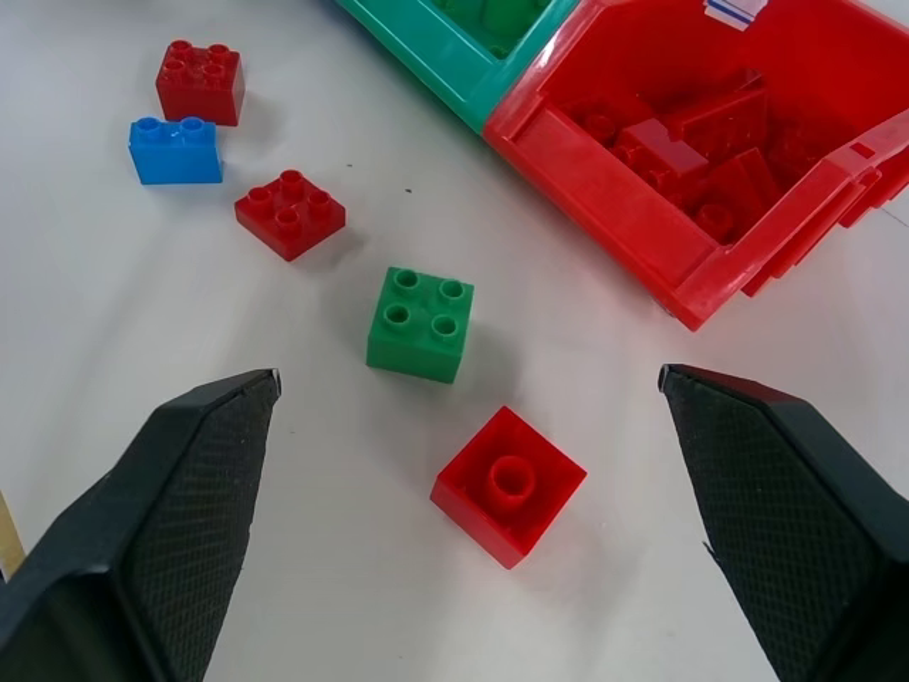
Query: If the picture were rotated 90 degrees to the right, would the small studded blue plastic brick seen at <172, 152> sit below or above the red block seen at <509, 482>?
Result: above
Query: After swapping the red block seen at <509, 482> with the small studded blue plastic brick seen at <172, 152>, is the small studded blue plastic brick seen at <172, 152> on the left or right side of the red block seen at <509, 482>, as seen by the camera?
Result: right
